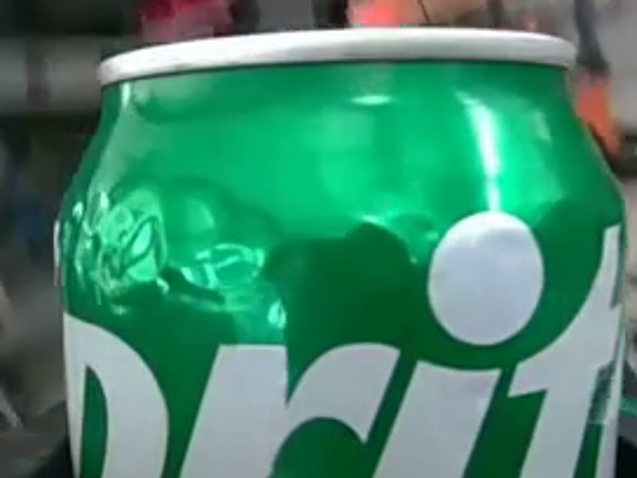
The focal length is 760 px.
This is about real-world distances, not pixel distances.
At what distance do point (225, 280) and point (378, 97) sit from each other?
0.022m

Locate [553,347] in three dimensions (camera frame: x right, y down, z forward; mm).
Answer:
(22, 10, 73)

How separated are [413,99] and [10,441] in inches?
2.27

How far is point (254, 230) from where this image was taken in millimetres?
68

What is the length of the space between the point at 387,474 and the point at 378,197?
2.5 cm

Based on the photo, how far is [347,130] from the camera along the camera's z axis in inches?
2.76

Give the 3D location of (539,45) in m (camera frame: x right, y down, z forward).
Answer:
(0.022, -0.019, 0.079)

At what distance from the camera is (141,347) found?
0.236 feet

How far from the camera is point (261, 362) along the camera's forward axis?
68 millimetres

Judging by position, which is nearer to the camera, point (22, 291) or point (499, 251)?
point (499, 251)

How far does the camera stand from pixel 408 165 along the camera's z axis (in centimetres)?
6.9

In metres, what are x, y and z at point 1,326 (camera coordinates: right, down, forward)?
(-1.235, 0.340, 2.814)

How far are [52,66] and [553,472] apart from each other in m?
0.176

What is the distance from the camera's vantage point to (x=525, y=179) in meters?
0.073

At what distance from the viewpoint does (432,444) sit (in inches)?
2.72

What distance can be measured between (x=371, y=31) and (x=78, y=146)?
0.161 meters

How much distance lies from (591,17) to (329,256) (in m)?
3.843

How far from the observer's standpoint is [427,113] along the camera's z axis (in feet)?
0.235

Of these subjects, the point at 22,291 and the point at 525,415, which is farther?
the point at 22,291

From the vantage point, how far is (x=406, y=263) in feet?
0.220

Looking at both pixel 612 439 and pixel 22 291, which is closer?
pixel 612 439
